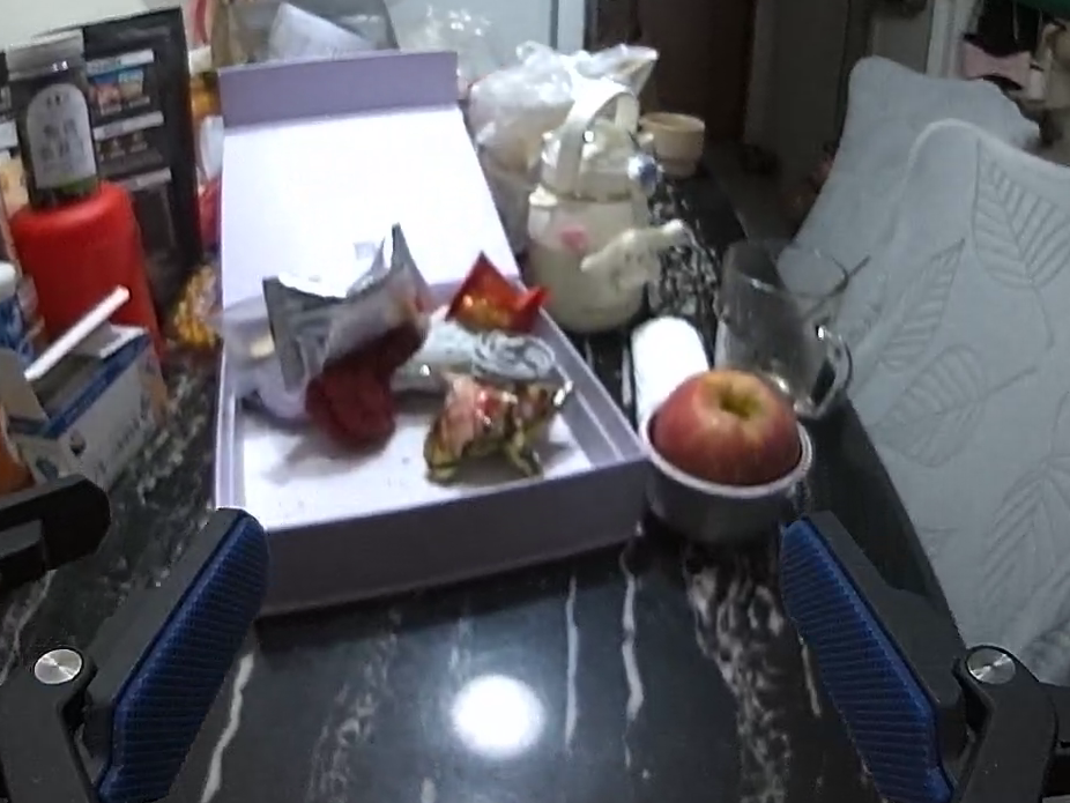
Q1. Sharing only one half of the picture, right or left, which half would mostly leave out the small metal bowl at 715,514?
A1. left

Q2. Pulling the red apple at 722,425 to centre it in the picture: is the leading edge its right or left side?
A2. left

